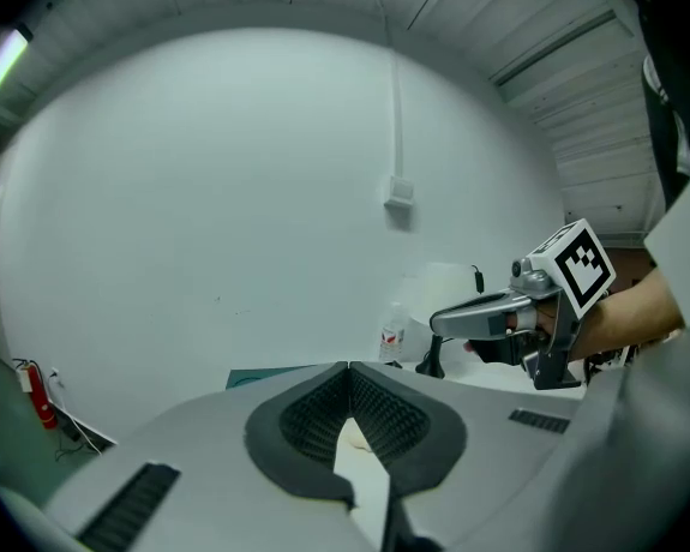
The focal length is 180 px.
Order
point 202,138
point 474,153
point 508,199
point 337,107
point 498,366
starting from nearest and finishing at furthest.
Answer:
point 202,138
point 337,107
point 498,366
point 474,153
point 508,199

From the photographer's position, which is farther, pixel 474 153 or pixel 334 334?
pixel 474 153

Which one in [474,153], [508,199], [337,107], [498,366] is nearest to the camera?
[337,107]

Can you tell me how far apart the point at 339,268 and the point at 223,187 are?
0.411 m

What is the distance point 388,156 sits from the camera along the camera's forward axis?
0.539 metres

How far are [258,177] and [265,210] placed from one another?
4.11 inches

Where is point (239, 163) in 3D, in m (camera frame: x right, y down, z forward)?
(-0.306, -0.326, 0.433)

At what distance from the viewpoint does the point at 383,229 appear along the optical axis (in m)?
0.555

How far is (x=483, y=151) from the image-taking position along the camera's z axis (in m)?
0.658

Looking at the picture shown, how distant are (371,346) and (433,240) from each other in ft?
1.409

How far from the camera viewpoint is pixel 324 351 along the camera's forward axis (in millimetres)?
538

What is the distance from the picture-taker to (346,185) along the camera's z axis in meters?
0.515

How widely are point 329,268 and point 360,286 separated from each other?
0.364 feet

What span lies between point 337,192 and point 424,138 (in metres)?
0.438

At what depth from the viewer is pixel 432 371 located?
0.512 meters

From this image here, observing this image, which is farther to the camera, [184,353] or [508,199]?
[508,199]

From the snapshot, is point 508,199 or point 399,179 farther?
point 508,199

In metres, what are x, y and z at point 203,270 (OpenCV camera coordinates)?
(-0.399, -0.015, 0.436)

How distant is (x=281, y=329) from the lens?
503 millimetres

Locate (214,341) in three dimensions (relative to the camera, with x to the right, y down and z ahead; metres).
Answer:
(-0.388, 0.195, 0.454)

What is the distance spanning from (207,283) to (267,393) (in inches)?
20.38

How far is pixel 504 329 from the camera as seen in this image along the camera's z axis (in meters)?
0.126

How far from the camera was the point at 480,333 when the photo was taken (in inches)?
5.51
